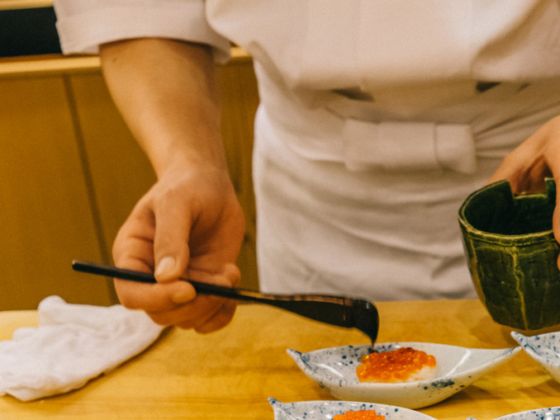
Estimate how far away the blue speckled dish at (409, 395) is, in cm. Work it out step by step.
Edges: (286, 351), (518, 351)
Real span ≈ 16.9 cm
Span in the image = 518 − 286 = 232 px
Focal length ≈ 1870 px
Depth = focal length × real span / span in the image = 1870 × 16.9 / 232 = 136.2 cm
